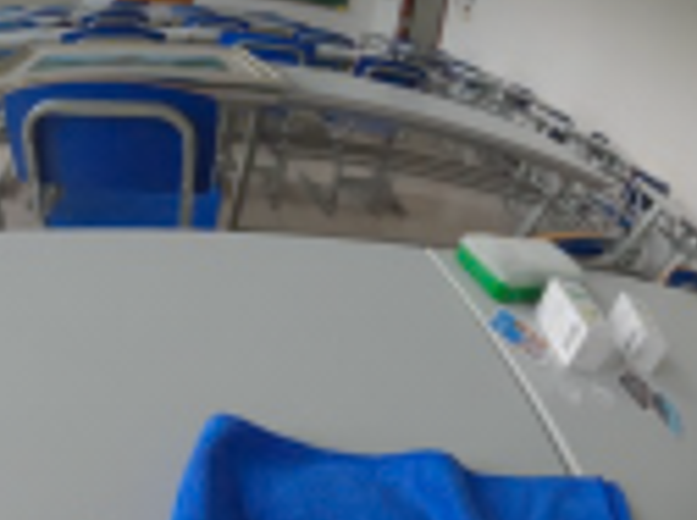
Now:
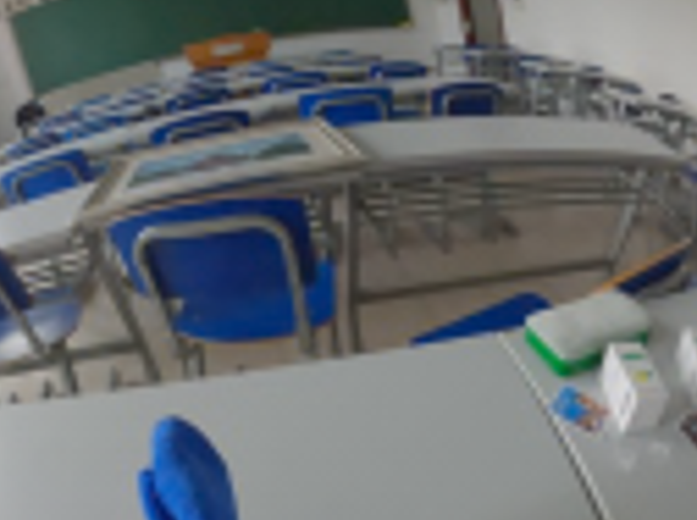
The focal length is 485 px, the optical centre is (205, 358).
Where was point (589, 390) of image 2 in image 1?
[527, 319]
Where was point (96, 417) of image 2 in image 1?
out of view
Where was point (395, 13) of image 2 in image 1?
out of view
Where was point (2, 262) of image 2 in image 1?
out of view
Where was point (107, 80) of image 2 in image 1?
out of view
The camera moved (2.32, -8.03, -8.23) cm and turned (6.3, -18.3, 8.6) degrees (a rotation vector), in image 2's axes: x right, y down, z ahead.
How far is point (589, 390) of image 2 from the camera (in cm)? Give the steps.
Same point in image 1: (527, 319)
Lens distortion: too large to triangulate
Estimated depth ≈ 34.5 cm
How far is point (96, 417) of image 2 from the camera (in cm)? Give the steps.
Same point in image 1: out of view, so can't triangulate
Estimated depth ≈ 48.7 cm
